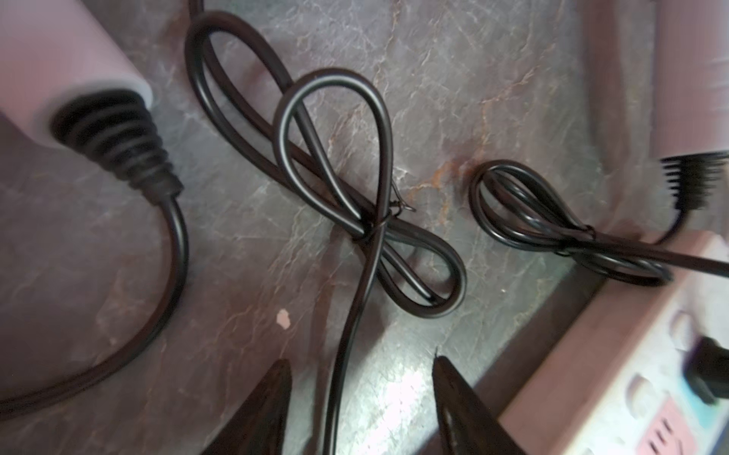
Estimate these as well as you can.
- end effector tip to the white power strip distance (centimetres): 11.3
